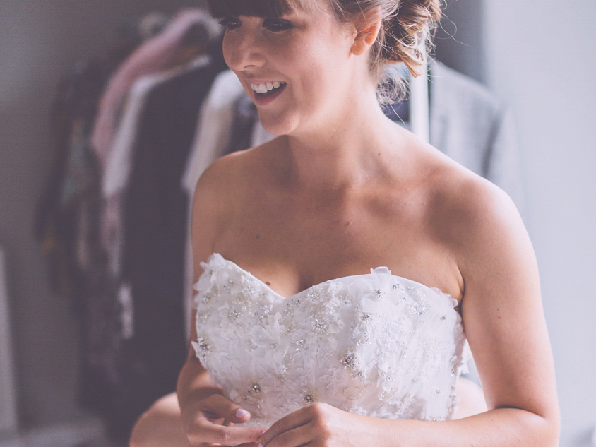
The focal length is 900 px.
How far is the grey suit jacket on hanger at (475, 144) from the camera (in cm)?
182.5
